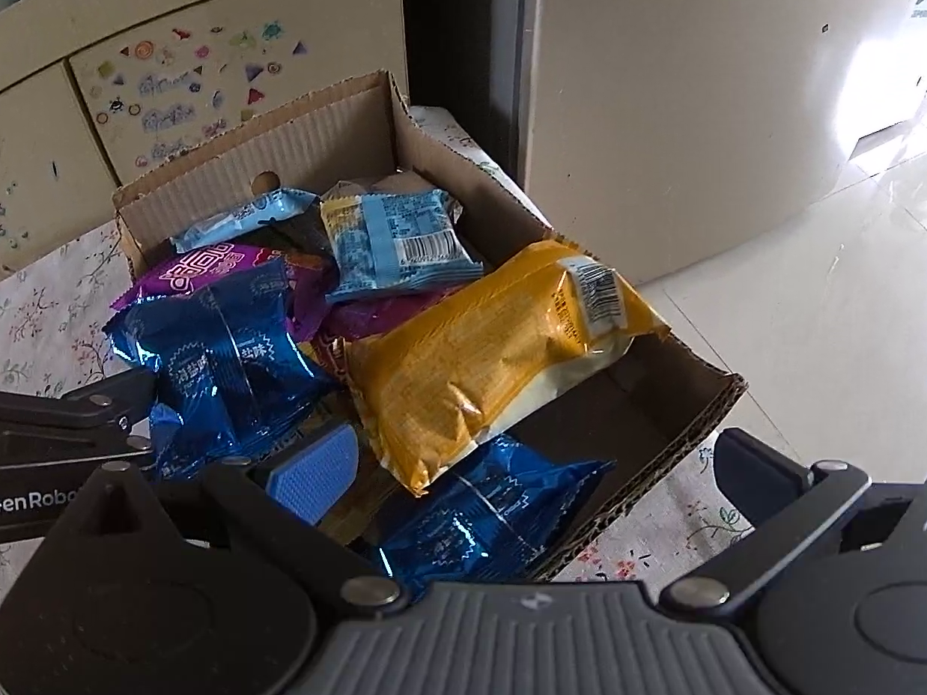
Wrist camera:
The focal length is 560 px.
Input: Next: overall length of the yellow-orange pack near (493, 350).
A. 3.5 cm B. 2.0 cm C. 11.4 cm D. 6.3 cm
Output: C
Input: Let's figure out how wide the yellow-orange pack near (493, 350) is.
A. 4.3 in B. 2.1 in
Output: B
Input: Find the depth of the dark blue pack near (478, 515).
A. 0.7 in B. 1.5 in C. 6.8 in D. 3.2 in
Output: C
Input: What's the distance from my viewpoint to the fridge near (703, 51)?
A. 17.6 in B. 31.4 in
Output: A
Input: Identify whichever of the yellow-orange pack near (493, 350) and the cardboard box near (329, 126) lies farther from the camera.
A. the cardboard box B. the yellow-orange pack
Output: A
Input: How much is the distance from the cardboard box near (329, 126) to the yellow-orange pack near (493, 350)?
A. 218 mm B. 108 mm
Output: A
